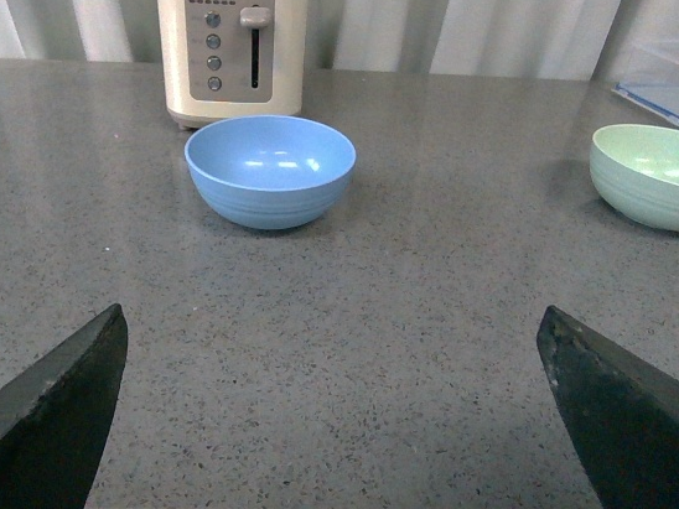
If the camera swivels sideways, in which direction, left or right, is the green bowl seen at 641,174 lost before it is ever centred?
Left
If one arm comes in from the left edge of the photo and another from the right, which arm is farther from the green bowl seen at 641,174, left or right?
Left
